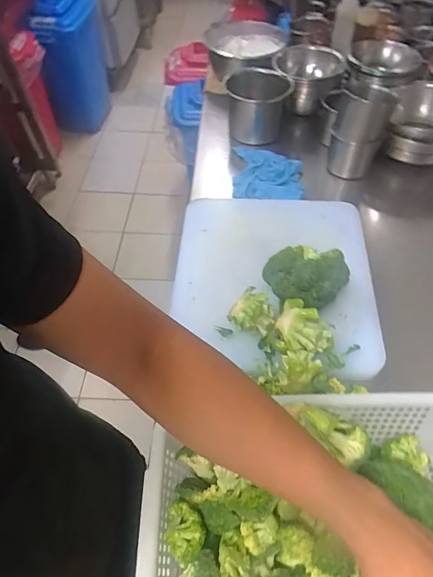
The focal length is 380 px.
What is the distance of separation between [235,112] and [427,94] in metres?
0.45

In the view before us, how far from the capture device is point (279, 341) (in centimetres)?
58.5

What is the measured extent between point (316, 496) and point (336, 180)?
789 millimetres

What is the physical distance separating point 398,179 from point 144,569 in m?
0.98

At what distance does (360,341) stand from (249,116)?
62.9cm

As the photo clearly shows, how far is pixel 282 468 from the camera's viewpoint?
296 mm

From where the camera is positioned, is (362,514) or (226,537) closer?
(362,514)

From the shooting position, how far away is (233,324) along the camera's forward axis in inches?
23.73

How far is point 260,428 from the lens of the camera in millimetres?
298

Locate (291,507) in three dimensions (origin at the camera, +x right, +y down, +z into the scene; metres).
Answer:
(0.085, 0.249, 0.399)

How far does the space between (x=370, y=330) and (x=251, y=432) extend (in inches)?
14.87

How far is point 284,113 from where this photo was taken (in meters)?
1.10

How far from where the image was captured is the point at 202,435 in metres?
0.32

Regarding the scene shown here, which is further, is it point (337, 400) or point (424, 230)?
point (424, 230)

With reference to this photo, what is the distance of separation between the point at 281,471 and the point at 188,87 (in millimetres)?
1825

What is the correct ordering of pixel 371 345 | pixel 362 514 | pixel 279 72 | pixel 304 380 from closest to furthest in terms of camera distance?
pixel 362 514 → pixel 304 380 → pixel 371 345 → pixel 279 72

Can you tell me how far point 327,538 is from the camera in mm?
354

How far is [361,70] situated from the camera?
0.98m

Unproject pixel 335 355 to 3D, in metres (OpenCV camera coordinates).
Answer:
(0.180, 0.103, 0.557)

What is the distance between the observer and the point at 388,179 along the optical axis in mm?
977

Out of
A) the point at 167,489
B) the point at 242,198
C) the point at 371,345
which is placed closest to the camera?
the point at 167,489

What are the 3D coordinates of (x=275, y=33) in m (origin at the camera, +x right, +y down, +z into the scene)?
(0.176, -0.728, 1.212)

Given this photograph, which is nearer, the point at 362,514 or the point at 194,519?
the point at 362,514
